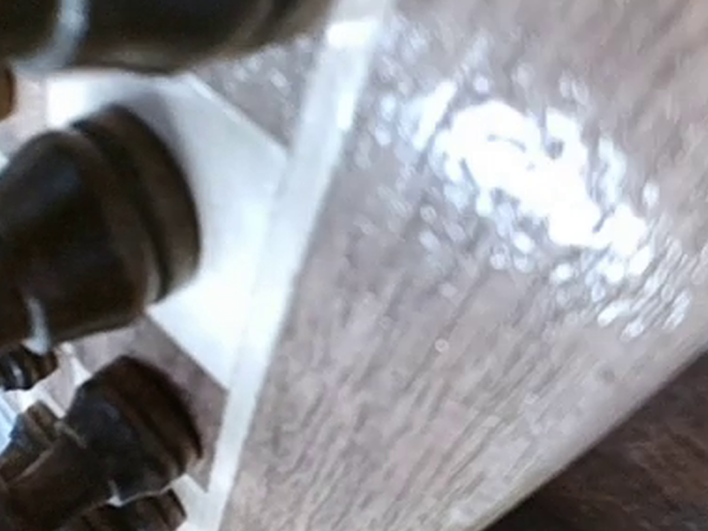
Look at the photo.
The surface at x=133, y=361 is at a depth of 7.2 centimetres.
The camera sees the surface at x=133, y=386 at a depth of 7.0 centimetres.
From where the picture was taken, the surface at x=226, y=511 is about 8.2 centimetres away.
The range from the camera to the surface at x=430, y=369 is 4.4 centimetres.
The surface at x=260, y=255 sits 4.8 centimetres from the camera.
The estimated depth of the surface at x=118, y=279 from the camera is 4.7 centimetres.
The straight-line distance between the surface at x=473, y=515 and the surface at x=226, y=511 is 4.3 centimetres.
